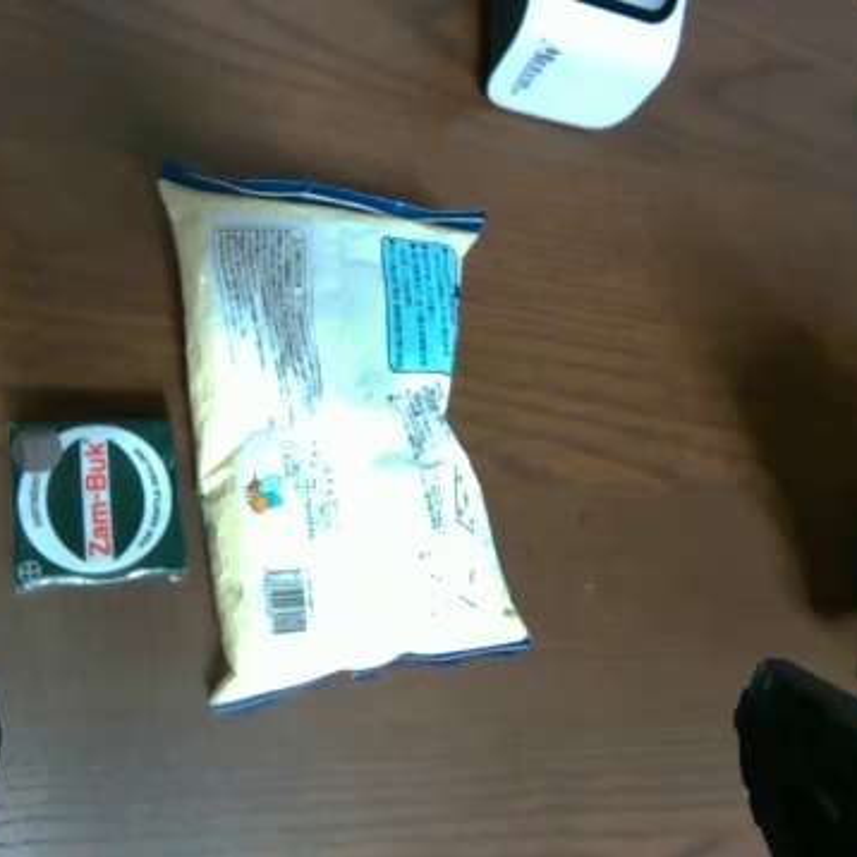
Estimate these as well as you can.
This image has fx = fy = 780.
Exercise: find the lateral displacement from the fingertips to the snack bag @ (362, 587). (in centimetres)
Right by 0.1 cm
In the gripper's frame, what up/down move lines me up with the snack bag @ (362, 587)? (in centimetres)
Down by 11.7 cm
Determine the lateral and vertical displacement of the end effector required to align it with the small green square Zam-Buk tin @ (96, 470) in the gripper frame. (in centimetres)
Left by 10.0 cm; down by 7.0 cm
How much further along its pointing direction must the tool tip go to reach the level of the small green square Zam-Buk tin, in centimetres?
18.7 cm
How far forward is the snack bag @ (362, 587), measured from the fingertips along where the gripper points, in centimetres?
17.7 cm
